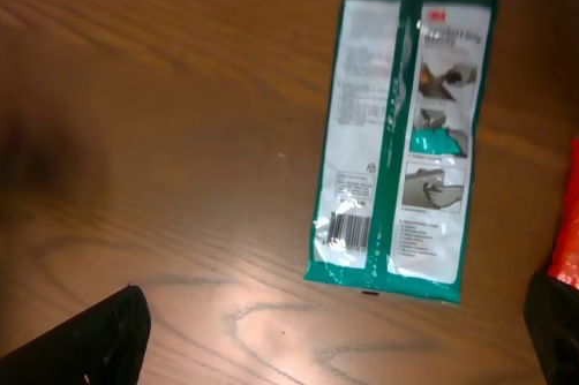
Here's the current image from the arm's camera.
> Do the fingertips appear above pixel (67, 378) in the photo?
Yes.
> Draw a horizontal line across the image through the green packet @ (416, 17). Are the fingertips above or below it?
Below.
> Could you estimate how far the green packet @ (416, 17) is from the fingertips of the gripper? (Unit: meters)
0.301 metres.
